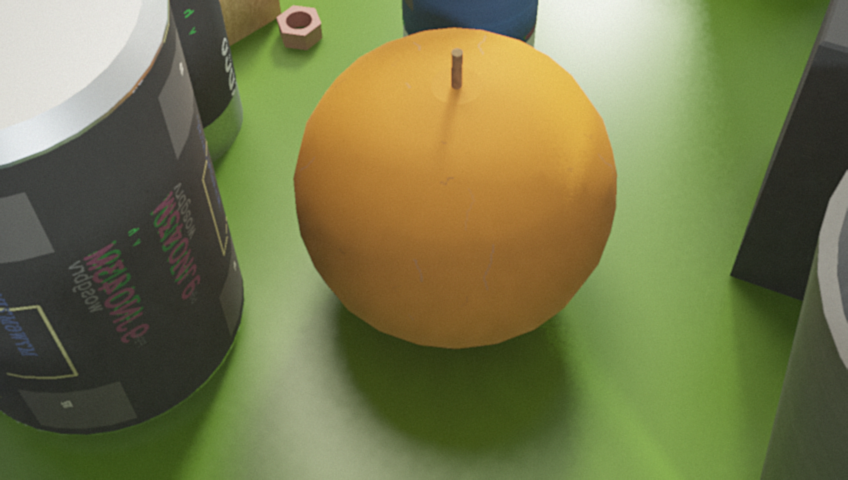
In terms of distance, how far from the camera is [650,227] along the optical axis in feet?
1.016

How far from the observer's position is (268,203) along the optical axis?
0.316m

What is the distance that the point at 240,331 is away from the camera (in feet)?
0.954

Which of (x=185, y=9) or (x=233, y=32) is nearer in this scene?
(x=185, y=9)

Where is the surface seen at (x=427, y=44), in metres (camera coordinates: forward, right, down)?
(0.252, 0.001, -0.046)

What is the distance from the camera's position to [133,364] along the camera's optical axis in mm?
250

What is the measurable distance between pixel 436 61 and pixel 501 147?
0.028 m

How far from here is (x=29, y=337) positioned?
0.755 ft

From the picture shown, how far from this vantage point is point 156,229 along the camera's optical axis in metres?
0.225

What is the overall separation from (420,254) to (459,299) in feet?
0.047

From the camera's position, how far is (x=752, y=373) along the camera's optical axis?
11.09 inches

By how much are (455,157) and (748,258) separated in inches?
3.95

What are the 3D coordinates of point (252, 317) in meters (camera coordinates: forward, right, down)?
(0.293, -0.046, 0.021)

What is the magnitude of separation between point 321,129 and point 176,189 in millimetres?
40

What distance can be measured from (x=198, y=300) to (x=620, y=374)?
0.110 meters

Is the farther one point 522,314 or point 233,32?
point 233,32

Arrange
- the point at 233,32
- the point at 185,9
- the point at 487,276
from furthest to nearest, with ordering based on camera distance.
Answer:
the point at 233,32 → the point at 185,9 → the point at 487,276

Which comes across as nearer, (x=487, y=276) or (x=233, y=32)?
(x=487, y=276)

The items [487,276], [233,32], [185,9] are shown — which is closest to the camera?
[487,276]

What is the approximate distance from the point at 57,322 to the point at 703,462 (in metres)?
0.156

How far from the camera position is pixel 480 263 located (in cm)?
23.6

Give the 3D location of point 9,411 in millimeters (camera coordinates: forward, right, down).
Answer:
(267, -102, 42)

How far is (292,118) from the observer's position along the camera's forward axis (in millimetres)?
336
